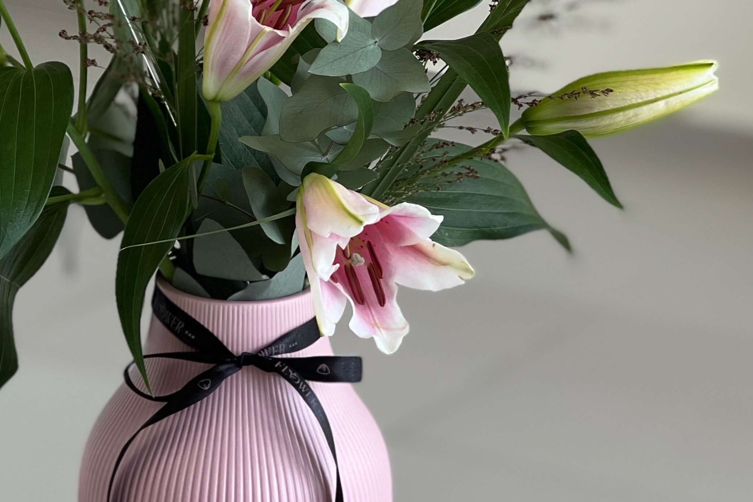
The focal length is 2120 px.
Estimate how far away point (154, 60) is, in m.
1.202
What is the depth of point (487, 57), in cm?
108.7
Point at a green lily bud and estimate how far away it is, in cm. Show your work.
Pixel: (619, 99)
Endpoints: (520, 121), (714, 78)
Apparent size = √((714 - 520)² + (121 - 78)²) = 199 px
Physical size ≈ 10.8 cm
Depth = focal length × physical size / apparent size = 2120 × 10.8 / 199 = 115.1 cm
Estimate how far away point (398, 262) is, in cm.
113.0
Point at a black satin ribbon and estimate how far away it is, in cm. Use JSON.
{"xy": [228, 368], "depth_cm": 122.2}
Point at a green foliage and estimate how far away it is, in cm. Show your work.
Pixel: (151, 245)
Endpoints: (142, 379), (183, 159)
Apparent size = √((183 - 142)² + (379 - 159)²) = 224 px
Physical size ≈ 12.0 cm
Depth = focal length × physical size / apparent size = 2120 × 12.0 / 224 = 113.6 cm
